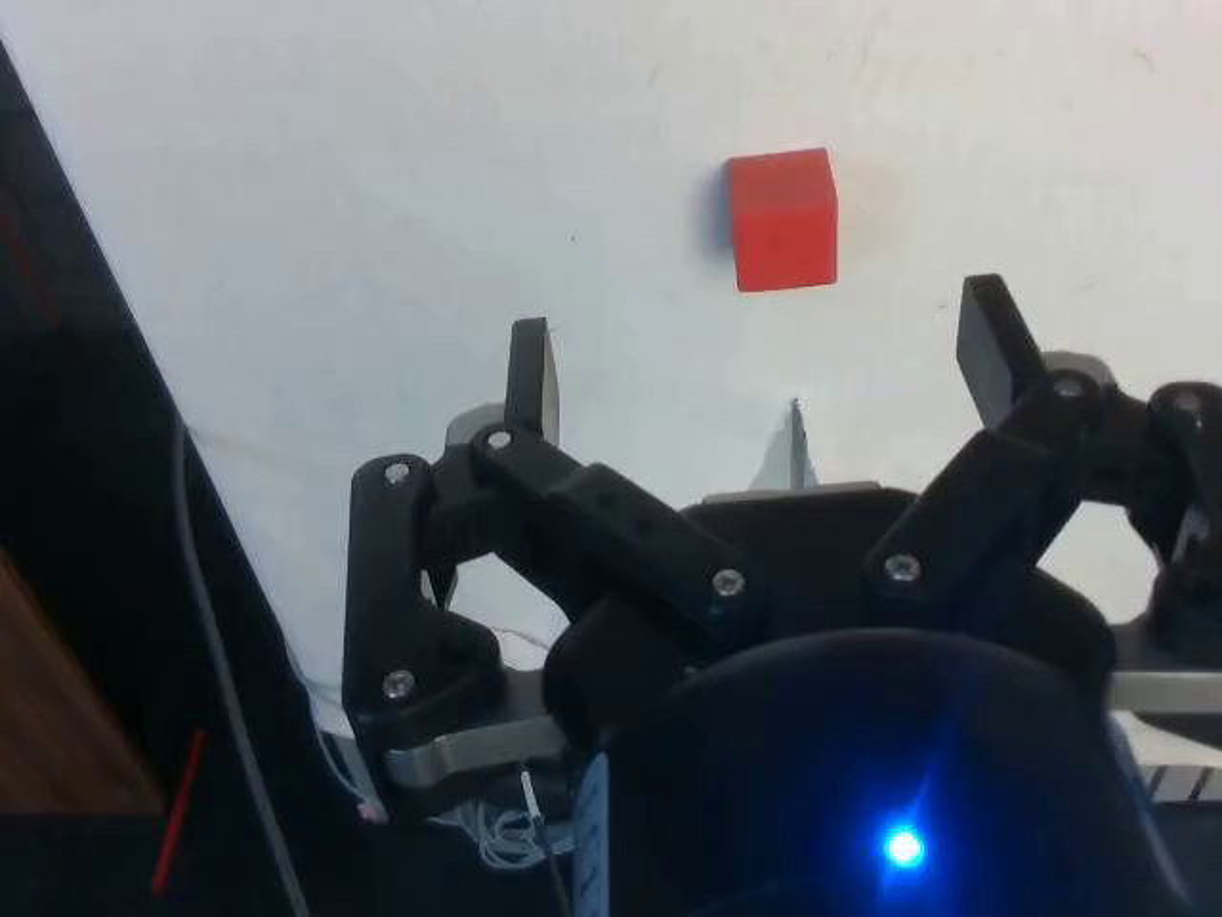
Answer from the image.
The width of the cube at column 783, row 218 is 1.9 inches.
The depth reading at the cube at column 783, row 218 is 21.6 inches.
